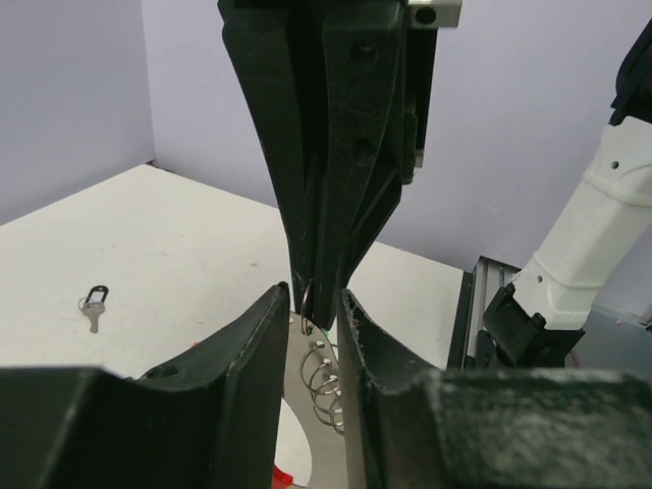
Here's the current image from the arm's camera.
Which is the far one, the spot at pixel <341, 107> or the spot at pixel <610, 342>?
The spot at pixel <610, 342>.
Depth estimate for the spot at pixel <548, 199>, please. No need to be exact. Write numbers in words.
Six hundred fifty millimetres.
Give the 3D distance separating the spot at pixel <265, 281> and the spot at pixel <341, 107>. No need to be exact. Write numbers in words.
Four hundred ninety-seven millimetres.
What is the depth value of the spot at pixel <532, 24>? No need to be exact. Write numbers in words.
Five hundred forty-six millimetres.
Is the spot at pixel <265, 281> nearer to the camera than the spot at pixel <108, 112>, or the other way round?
The spot at pixel <265, 281>.
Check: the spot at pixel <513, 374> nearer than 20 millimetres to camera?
No.
